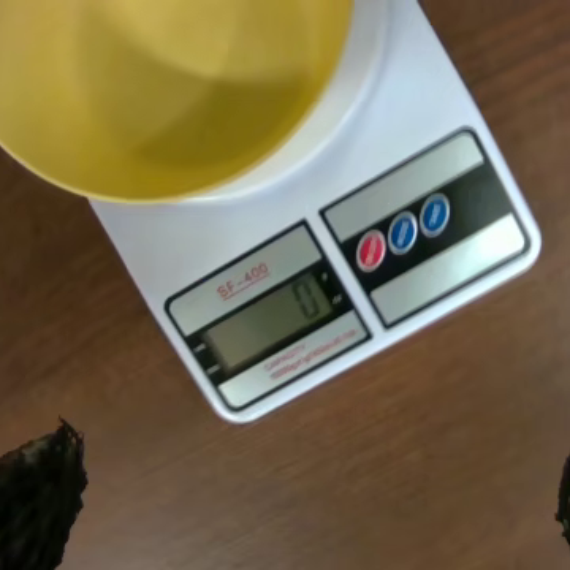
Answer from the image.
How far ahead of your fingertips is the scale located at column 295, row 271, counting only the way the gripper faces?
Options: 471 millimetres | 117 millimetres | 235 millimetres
117 millimetres
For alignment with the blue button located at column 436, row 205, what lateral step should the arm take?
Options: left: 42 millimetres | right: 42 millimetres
right: 42 millimetres
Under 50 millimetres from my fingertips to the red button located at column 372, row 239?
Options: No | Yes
No
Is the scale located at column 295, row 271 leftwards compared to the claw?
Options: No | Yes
Yes
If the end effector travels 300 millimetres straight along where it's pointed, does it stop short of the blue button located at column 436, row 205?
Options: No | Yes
No
